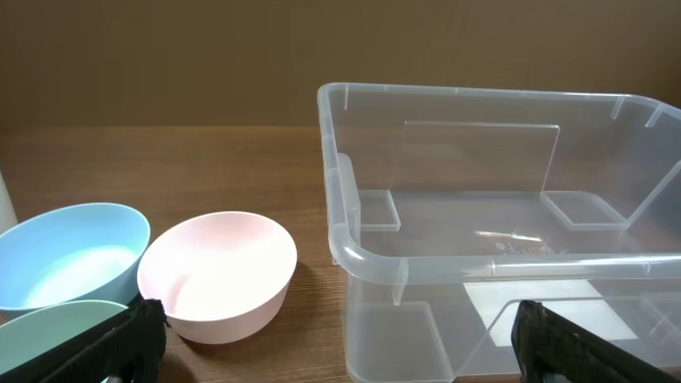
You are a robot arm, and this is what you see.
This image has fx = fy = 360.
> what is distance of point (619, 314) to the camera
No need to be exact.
about 22 centimetres
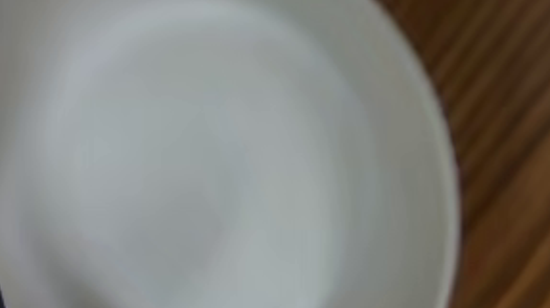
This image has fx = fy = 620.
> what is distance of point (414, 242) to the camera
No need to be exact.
about 21 centimetres
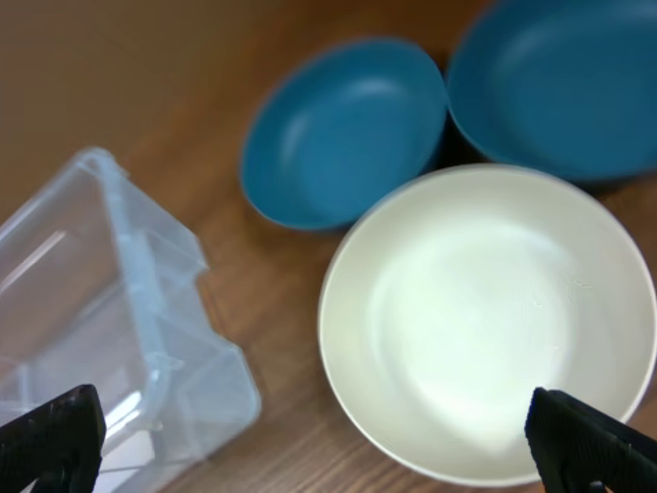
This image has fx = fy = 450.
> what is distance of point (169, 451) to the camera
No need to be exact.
about 32 centimetres
